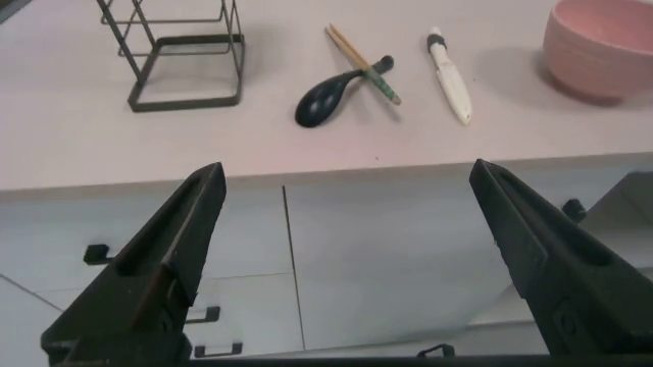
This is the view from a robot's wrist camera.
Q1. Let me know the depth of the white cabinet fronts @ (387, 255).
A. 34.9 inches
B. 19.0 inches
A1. B. 19.0 inches

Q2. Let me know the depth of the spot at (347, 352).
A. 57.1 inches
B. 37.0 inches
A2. B. 37.0 inches

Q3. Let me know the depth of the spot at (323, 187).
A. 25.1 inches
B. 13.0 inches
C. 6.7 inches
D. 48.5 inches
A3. B. 13.0 inches

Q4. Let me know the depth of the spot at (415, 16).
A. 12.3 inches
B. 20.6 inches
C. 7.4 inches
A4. B. 20.6 inches

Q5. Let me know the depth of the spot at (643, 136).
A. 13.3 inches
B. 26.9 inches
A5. A. 13.3 inches

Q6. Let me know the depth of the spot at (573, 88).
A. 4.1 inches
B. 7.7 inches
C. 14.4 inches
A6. C. 14.4 inches

